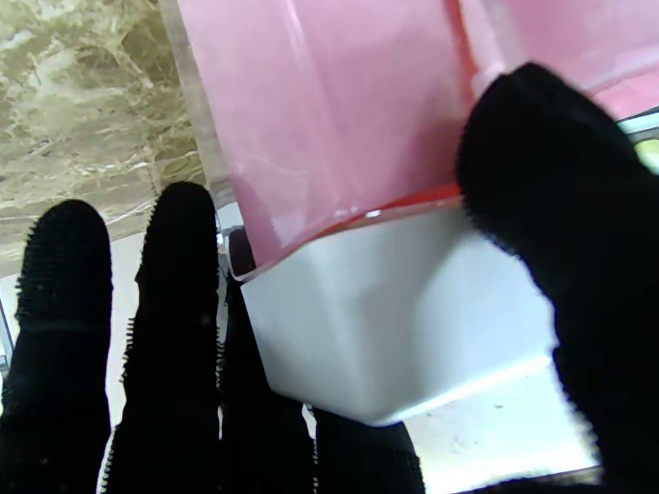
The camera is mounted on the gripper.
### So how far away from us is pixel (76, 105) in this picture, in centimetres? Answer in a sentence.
Along the camera's viewing axis, pixel (76, 105) is 19.5 cm out.

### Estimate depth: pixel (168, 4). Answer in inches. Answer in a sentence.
Pixel (168, 4) sits 6.2 in from the camera.

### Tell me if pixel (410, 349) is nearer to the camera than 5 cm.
nope

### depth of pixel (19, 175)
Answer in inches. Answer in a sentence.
The range from the camera to pixel (19, 175) is 9.4 in.

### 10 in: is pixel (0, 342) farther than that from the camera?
yep

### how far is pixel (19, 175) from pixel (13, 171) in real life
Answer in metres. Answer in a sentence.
The distance of pixel (13, 171) from pixel (19, 175) is about 0.007 m.

